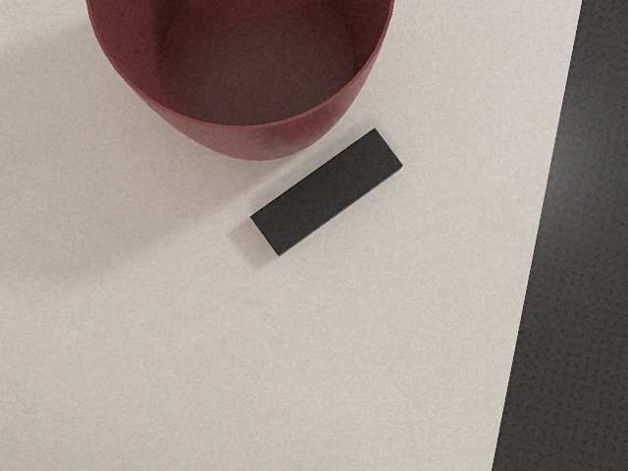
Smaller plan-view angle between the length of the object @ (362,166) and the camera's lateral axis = 36°
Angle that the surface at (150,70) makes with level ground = 82°
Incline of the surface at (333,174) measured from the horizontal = 0°
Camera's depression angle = 84°
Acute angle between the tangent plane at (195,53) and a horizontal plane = 0°
